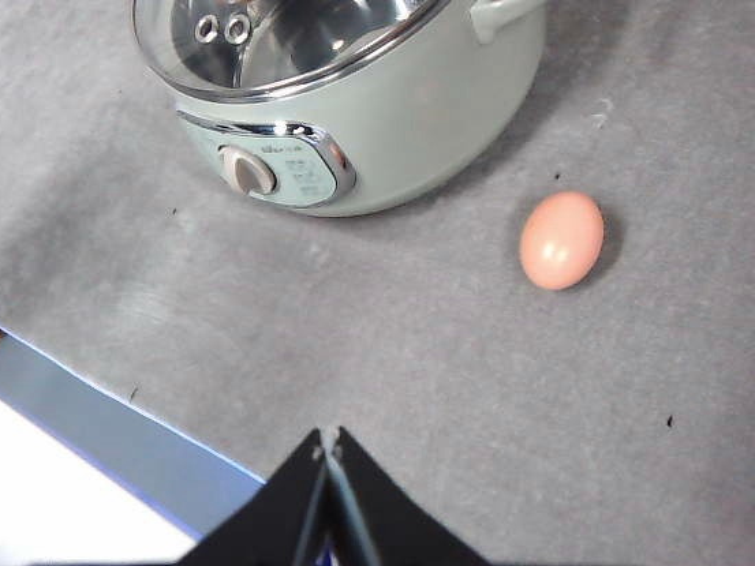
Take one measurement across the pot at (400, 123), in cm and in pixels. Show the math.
True size ≈ 20.8 cm
Opposite edges: (176, 109), (516, 109)
Size in pixels = 516 − 176 = 340 px
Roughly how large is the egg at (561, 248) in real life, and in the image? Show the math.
True size ≈ 5.6 cm
Opposite edges: (561, 191), (561, 289)
Size in pixels = 289 − 191 = 98 px
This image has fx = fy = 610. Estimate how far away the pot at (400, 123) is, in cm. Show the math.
Distance = focal length × true size / size in pixels = 610 × 20.8 / 340 = 37.3 cm
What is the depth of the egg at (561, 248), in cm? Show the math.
Distance = focal length × true size / size in pixels = 610 × 5.6 / 98 = 34.9 cm
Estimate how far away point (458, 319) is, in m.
0.380
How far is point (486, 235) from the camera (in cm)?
39.5
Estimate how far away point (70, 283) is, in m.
0.528
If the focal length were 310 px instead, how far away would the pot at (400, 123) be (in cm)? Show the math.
Distance = focal length × true size / size in pixels = 310 × 20.8 / 340 = 19.0 cm
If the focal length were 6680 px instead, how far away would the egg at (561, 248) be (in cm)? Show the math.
Distance = focal length × true size / size in pixels = 6680 × 5.6 / 98 = 381.7 cm
